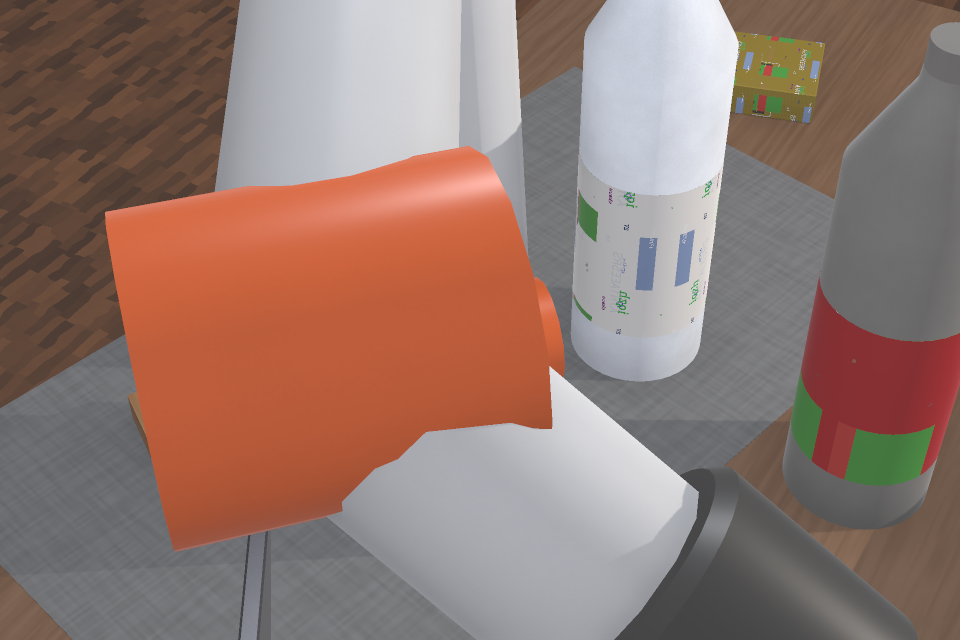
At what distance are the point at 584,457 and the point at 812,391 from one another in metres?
0.604

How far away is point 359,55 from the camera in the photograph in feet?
0.905

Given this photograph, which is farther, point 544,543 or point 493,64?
point 493,64

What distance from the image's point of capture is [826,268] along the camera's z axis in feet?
2.579

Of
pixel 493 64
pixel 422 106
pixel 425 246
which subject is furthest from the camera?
pixel 493 64

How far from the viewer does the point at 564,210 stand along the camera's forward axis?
1097mm

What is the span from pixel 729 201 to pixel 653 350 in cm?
20.6

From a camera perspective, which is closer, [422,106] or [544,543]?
[544,543]

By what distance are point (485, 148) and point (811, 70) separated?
545 millimetres

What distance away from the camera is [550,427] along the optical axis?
0.830ft

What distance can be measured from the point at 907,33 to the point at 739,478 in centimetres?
109.4

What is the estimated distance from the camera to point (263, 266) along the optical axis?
24.0 cm

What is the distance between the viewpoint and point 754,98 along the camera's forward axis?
3.852 feet

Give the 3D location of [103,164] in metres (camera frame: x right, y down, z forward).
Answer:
(-0.596, -0.246, 2.316)

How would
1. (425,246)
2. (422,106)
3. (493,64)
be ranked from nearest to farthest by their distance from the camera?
(425,246) → (422,106) → (493,64)

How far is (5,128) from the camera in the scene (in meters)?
2.391

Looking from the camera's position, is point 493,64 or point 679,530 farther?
point 493,64

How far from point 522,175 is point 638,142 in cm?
11.2

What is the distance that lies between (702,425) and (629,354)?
6.5 centimetres

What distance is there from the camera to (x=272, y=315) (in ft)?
0.775

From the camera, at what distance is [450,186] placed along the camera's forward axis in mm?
253

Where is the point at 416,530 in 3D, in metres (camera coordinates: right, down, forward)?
(-0.011, 0.036, 0.251)

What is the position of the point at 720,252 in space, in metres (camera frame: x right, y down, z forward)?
(0.174, -0.049, 1.060)
